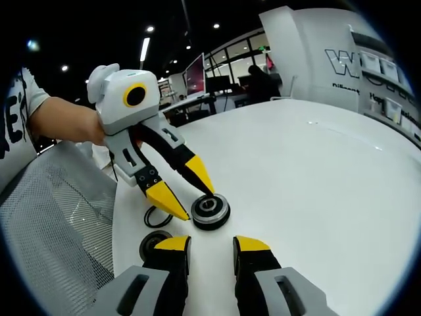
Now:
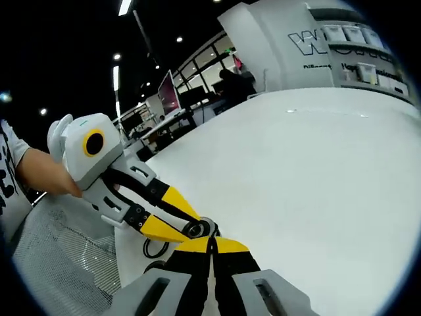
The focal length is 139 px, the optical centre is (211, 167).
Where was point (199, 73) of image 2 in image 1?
[228, 63]
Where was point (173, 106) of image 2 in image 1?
[196, 88]
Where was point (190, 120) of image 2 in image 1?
[211, 106]
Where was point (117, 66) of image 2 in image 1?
[148, 38]
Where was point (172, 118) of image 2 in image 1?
[194, 99]
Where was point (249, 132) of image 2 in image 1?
[270, 131]
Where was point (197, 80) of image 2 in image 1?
[225, 69]
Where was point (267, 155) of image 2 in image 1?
[284, 155]
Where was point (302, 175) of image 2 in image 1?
[314, 182]
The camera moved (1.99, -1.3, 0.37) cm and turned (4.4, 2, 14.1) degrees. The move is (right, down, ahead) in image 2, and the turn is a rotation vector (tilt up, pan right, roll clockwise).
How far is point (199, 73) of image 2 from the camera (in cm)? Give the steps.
Match in image 1: (228, 63)
Lens distortion: too large to triangulate
Estimated depth: about 316.9 cm
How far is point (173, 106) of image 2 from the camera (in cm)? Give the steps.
Match in image 1: (196, 88)
Lens distortion: too large to triangulate
Estimated depth: about 68.6 cm
